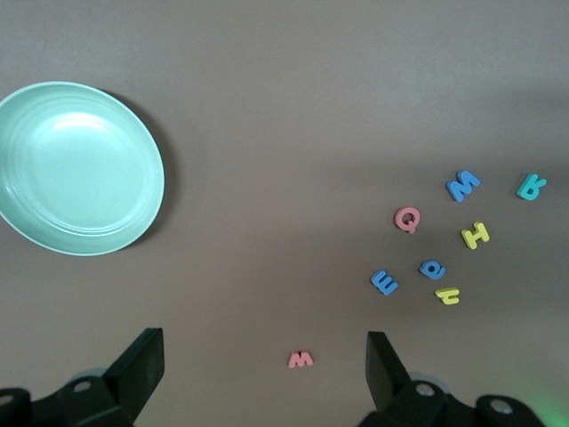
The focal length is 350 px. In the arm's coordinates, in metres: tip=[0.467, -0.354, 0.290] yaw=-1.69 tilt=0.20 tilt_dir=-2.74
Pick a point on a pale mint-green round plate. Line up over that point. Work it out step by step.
Pale mint-green round plate: at (82, 171)
Where the gripper would land: (256, 206)
Error right in the image ≈ -0.207 m
Error up in the image ≈ 0.054 m
Image right, in the arm's axes = (cos(yaw), sin(yaw)) = (cos(-1.69), sin(-1.69)) = (-0.119, -0.993)
Image up, in the arm's axes = (-sin(yaw), cos(yaw)) = (0.993, -0.119)
Move = error right · image right + error up · image up = -0.207 · (-0.119, -0.993) + 0.054 · (0.993, -0.119) = (0.078, 0.199) m
Target = tip + move = (0.467, -0.354) + (0.078, 0.199) = (0.545, -0.155) m
Distance to move = √(0.078² + 0.199²) = 0.214 m
Lined up already (within 0.02 m)? 0.214 ≥ 0.02, so no
